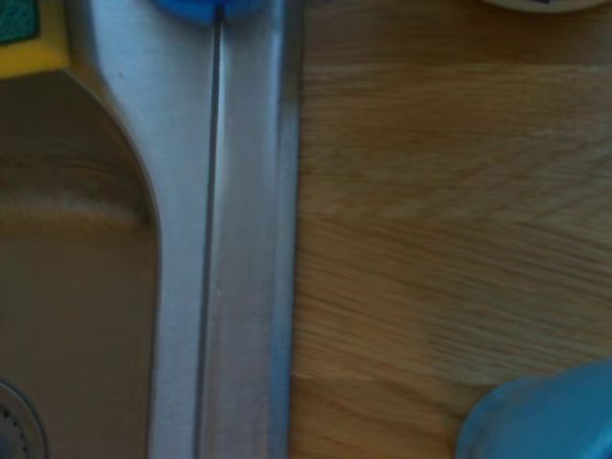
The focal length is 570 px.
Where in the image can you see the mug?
[545,421]

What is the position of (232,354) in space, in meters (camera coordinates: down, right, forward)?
(0.038, -0.025, 0.180)

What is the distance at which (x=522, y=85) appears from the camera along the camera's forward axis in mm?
187

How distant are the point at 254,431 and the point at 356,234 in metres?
0.069

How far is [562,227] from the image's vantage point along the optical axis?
184 millimetres

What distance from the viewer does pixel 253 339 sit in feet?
0.590

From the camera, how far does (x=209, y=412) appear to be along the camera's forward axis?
0.178m

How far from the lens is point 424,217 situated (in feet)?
0.609

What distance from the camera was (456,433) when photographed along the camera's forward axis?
0.592 feet

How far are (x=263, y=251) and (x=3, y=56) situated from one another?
0.098 meters

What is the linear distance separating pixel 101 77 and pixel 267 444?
12.9 cm

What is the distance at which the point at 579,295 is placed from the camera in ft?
0.598

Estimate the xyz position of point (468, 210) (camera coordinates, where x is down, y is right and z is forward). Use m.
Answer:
(-0.007, 0.050, 0.185)

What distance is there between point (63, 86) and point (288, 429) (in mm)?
136

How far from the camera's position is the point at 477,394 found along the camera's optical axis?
18.1 cm
